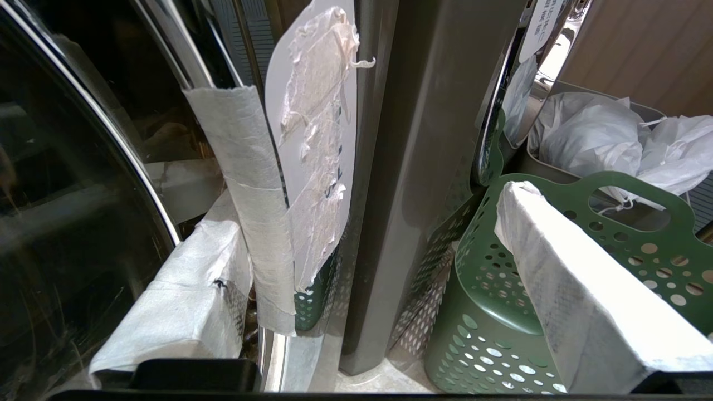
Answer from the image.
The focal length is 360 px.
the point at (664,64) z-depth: 64 cm
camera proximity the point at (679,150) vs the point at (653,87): the point at (679,150)
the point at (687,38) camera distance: 61 cm
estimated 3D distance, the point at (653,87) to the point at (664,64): 4 cm
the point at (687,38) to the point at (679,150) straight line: 23 cm
